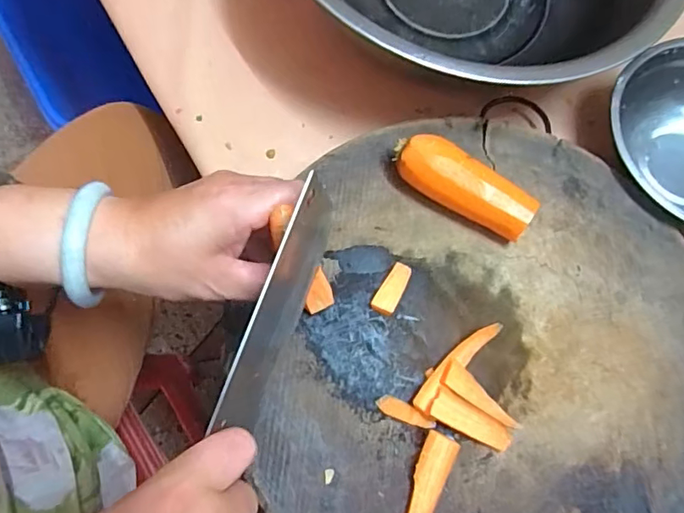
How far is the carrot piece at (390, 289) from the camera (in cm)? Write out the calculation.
Opposite edges: (404, 264), (379, 312)
True span ≈ 4.0 cm
Apparent span = √((404 - 379)² + (312 - 264)²) = 54 px
Focal length ≈ 530 px
Depth = focal length × true span / apparent span = 530 × 4.0 / 54 = 39.3 cm
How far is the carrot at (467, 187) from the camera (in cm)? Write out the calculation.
Opposite edges: (399, 143), (526, 227)
True span ≈ 11.4 cm
Apparent span = √((526 - 399)² + (227 - 143)²) = 152 px
Depth = focal length × true span / apparent span = 530 × 11.4 / 152 = 39.8 cm
